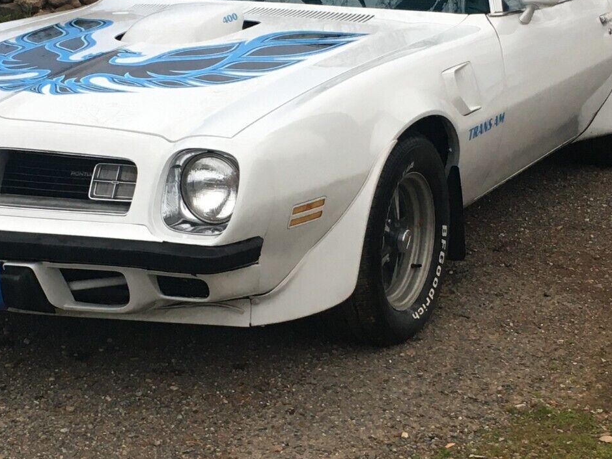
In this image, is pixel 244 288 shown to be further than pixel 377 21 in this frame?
No

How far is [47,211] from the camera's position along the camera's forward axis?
11.2ft

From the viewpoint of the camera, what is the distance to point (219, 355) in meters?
4.01

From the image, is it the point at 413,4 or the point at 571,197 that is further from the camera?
the point at 571,197

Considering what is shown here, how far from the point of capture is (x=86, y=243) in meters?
3.29

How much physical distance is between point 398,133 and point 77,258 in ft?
3.75

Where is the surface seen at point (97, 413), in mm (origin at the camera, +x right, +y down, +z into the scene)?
(-637, 565, 3595)

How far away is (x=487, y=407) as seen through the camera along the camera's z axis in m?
3.66

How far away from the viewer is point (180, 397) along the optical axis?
146 inches

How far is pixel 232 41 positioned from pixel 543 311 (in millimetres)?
1533

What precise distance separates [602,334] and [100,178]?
192 cm

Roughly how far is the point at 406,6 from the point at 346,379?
160 cm

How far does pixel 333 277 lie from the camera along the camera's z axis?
3652 millimetres

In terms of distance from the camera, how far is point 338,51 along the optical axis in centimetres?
404

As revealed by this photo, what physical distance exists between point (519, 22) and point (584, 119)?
101 cm

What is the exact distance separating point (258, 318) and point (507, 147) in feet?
5.24

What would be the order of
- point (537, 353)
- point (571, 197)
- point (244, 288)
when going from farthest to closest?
point (571, 197) → point (537, 353) → point (244, 288)

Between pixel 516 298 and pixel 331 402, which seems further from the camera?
pixel 516 298

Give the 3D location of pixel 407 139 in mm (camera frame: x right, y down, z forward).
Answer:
(336, -299, 3924)

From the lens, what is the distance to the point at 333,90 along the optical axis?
362cm

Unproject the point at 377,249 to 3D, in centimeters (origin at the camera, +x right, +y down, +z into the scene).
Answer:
(23, 6, 378)

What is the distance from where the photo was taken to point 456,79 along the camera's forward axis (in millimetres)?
4235

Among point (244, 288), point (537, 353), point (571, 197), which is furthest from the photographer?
point (571, 197)
